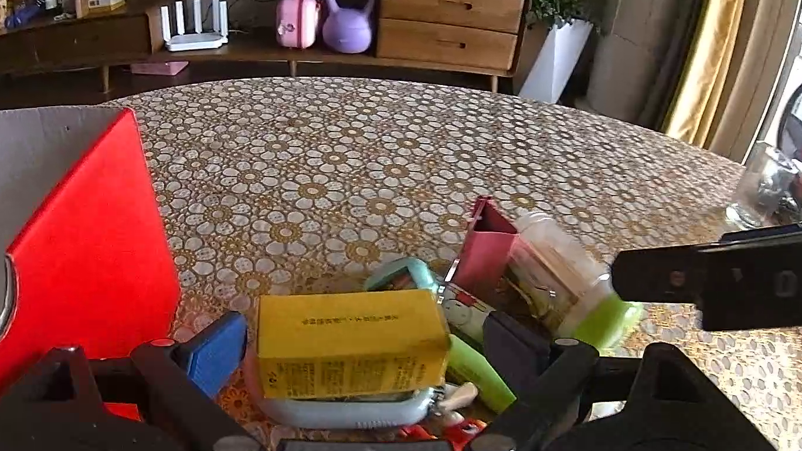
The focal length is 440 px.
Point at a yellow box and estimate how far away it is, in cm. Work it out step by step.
Location: (332, 344)
Opposite edges: (257, 348), (449, 341)
Span in the image = sqrt((449 - 257)^2 + (348 - 341)^2) = 192 px
True span ≈ 7.0 cm
Depth = focal length * true span / span in the image = 440 * 7.0 / 192 = 16.0 cm
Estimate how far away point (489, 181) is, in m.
0.332
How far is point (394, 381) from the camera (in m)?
0.161
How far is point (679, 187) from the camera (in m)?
0.357
